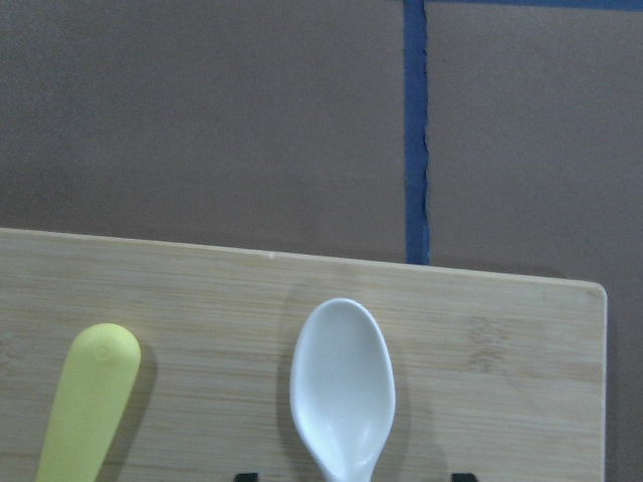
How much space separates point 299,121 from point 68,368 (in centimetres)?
12.0

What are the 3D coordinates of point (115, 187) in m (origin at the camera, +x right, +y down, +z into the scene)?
(-0.080, -0.022, 0.180)

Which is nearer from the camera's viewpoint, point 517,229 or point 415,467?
point 415,467

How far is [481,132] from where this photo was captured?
187mm

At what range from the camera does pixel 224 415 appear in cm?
15.7

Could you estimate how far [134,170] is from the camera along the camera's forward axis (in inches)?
7.12

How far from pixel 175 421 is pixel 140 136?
4.22 inches

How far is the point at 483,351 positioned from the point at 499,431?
2.7 centimetres

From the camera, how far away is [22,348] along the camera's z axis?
6.20 inches

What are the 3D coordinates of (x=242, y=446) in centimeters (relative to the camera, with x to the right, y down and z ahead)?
(-2.6, 6.7, 15.5)

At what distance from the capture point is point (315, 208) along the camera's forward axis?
18.1 centimetres

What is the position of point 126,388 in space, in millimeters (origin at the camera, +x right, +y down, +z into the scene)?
(-63, 46, 150)

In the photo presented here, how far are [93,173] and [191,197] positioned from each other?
0.039 meters

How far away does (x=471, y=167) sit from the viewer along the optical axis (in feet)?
0.608

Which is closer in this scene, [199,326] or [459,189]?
[199,326]

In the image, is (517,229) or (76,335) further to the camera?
(517,229)

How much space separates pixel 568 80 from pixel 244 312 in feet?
0.524

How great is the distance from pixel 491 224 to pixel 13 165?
0.187 m

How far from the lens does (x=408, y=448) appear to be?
157 millimetres

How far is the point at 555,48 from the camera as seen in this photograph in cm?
19.3

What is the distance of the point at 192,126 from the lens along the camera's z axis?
184mm
